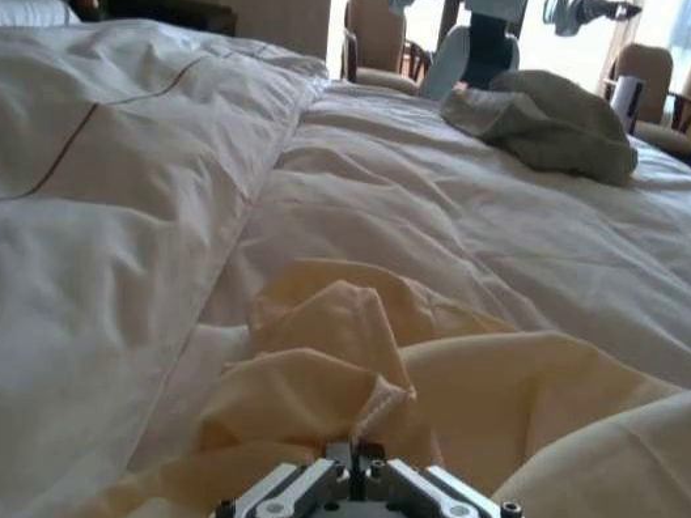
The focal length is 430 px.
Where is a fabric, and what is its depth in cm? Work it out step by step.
Location: (537, 115)
Endpoints: (488, 92), (634, 168)
Apparent span = sqrt((634 - 488)**2 + (168 - 92)**2) = 165 px
Physical span ~ 38.5 cm
Depth = focal length * physical span / apparent span = 430 * 38.5 / 165 = 100.3 cm
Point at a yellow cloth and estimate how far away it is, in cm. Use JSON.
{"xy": [365, 355], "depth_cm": 25.5}
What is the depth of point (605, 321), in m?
0.431
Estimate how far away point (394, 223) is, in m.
0.497
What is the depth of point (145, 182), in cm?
37.5
